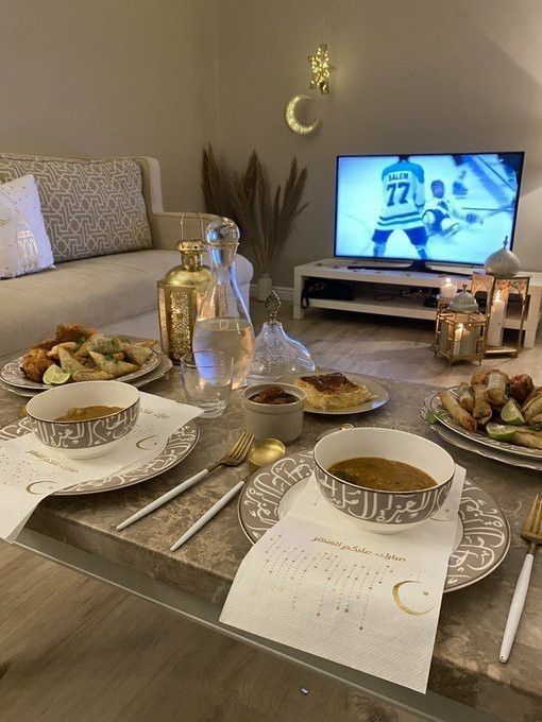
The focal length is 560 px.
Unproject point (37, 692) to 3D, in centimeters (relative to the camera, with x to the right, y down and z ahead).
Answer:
(-40, 56, 96)

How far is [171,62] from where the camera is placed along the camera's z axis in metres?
3.69

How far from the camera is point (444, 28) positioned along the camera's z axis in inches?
129

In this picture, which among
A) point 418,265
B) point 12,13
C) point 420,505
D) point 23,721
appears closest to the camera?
point 420,505

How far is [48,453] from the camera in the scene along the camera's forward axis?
0.69 m

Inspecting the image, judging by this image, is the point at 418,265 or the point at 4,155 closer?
the point at 4,155

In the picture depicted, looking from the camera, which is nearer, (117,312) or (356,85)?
(117,312)

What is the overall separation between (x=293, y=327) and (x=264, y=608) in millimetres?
3013

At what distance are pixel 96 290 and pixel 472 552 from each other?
1.86 metres

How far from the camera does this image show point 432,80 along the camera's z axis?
11.1ft

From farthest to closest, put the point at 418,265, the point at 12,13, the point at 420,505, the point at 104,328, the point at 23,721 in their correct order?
the point at 418,265 → the point at 12,13 → the point at 104,328 → the point at 23,721 → the point at 420,505

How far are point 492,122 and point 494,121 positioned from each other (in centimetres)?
1

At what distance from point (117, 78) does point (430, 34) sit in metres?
1.86

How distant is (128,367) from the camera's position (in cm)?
98

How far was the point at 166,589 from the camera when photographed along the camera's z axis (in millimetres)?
577

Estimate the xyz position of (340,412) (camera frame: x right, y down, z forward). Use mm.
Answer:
(104, 77, 843)

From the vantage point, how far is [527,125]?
3197mm

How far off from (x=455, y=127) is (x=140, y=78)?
76.4 inches

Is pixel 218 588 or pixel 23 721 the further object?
pixel 23 721

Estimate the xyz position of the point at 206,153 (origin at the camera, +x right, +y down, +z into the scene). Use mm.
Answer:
(-465, -1502, 4078)

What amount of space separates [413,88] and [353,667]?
367 centimetres

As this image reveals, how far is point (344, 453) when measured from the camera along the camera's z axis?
23.3 inches

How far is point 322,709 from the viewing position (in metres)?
0.92
